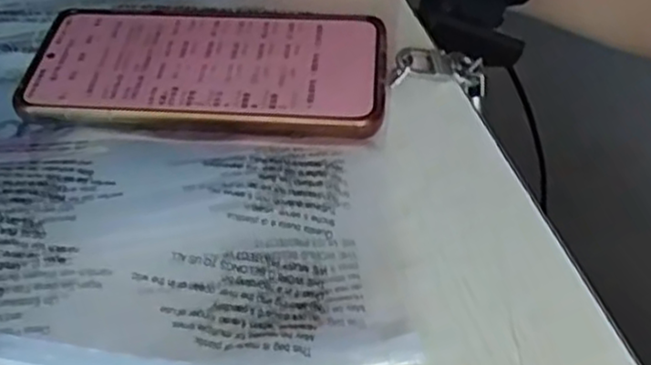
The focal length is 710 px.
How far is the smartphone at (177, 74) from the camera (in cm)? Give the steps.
Edges: (28, 65), (386, 79)
Actual span across the view ≈ 16.5 cm
Apparent span = √((386 − 28)² + (79 − 65)²) = 358 px
Distance = focal length × actual span ÷ apparent span = 710 × 16.5 ÷ 358 = 32.7 cm
